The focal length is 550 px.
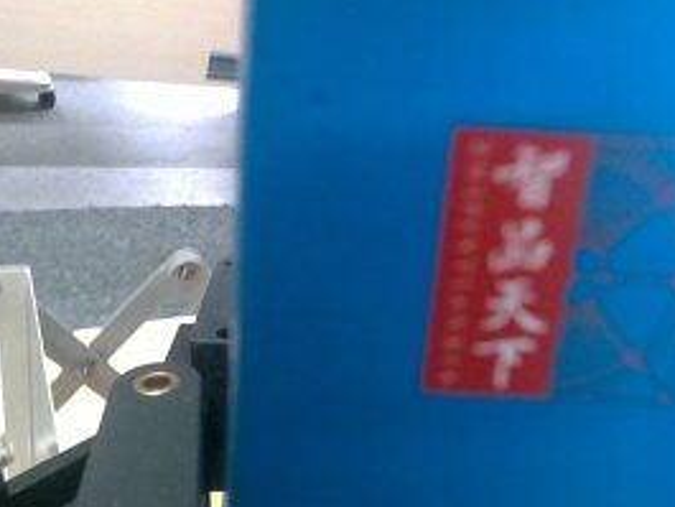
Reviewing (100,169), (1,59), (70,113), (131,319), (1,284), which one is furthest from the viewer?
(70,113)

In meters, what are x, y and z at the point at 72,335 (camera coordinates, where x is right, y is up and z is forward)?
(-0.100, -0.031, 0.200)

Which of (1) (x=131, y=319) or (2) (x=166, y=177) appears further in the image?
(2) (x=166, y=177)

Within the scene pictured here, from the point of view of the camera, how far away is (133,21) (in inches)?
48.56

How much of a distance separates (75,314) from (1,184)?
0.50m

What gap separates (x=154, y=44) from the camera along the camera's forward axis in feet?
4.24

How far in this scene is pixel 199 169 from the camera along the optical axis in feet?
5.72

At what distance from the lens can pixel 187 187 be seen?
5.363ft

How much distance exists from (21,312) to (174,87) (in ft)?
7.03

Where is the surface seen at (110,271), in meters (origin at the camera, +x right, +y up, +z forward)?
(-0.543, -0.043, 1.276)

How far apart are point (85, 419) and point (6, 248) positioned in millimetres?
1127

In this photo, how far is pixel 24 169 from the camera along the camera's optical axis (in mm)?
1455

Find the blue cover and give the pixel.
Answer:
(525,263)

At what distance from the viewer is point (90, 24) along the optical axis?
1193 millimetres

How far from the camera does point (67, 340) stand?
200 mm

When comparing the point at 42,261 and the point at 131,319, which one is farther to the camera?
the point at 42,261

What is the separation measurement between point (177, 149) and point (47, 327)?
1694 millimetres

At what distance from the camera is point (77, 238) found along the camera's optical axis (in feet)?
4.34
